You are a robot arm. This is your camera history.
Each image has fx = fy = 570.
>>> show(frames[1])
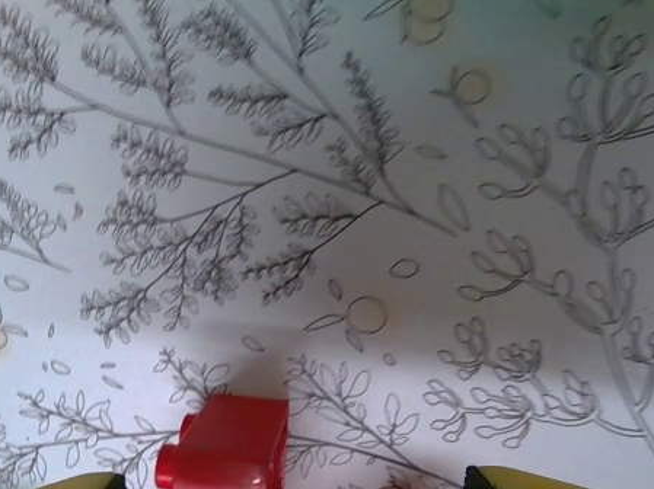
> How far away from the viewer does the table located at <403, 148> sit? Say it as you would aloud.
Five inches
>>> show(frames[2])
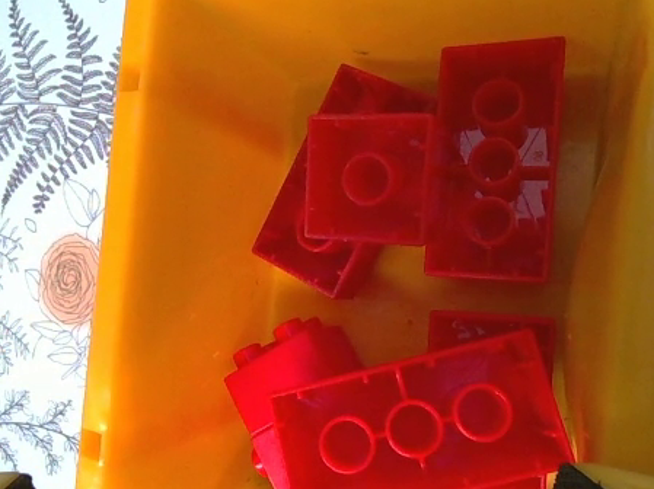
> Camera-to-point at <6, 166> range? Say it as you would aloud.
Ten inches
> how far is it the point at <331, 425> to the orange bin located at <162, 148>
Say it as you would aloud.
Three inches
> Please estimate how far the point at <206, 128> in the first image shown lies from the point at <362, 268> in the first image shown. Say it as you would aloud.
Two inches
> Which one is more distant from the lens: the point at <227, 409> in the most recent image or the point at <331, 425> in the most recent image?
The point at <227, 409> in the most recent image
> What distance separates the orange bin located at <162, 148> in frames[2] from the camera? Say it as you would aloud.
Five inches
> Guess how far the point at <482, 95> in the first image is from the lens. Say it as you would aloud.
Five inches
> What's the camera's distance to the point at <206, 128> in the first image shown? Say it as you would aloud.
Five inches
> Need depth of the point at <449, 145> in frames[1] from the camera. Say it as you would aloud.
Five inches
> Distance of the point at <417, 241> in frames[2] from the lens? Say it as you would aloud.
Six inches
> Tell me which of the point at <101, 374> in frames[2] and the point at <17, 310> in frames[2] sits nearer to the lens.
The point at <101, 374> in frames[2]
